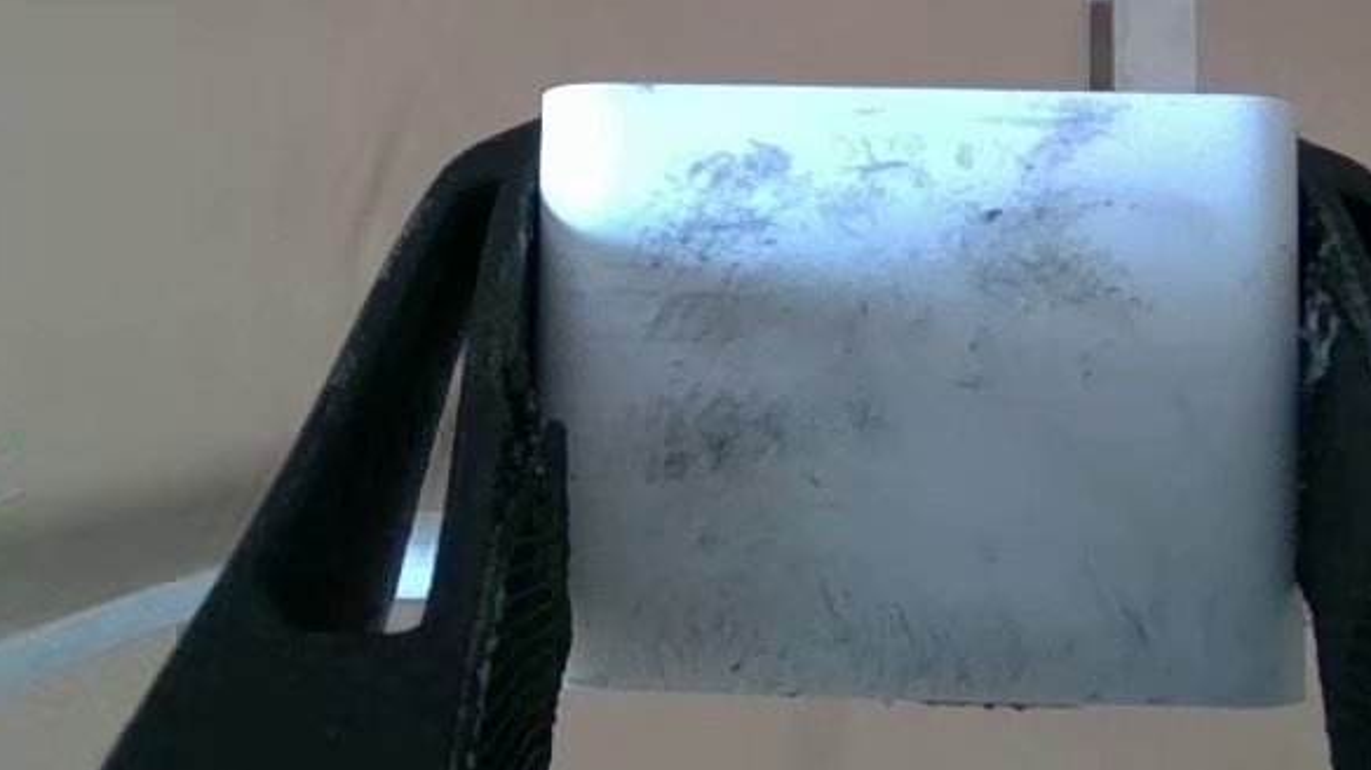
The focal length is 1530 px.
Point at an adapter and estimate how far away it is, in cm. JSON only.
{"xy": [919, 388], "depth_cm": 11.2}
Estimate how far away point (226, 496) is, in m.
0.220
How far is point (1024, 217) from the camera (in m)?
0.112
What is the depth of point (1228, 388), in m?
0.112
